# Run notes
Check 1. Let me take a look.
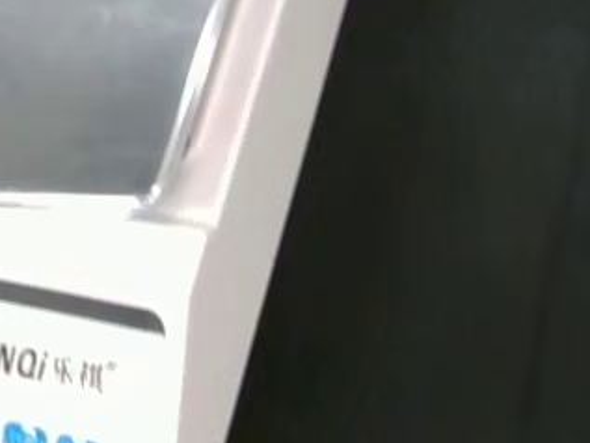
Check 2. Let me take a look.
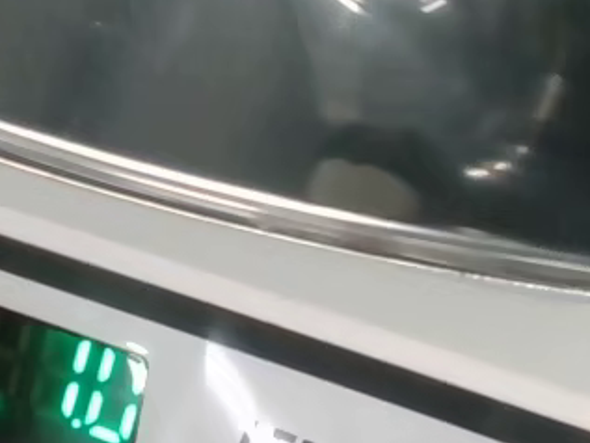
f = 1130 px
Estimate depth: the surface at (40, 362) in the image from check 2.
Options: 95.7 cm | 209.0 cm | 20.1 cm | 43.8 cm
20.1 cm

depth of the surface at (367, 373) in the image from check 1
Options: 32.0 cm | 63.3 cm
32.0 cm

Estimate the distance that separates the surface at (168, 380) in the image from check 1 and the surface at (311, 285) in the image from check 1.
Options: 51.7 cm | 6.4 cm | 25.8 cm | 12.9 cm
6.4 cm

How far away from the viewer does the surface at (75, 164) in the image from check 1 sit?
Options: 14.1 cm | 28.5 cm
28.5 cm

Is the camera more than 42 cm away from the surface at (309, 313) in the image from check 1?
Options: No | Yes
No

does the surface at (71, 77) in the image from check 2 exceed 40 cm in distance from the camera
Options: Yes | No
No

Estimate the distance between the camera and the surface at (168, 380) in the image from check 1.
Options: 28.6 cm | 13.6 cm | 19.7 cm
28.6 cm

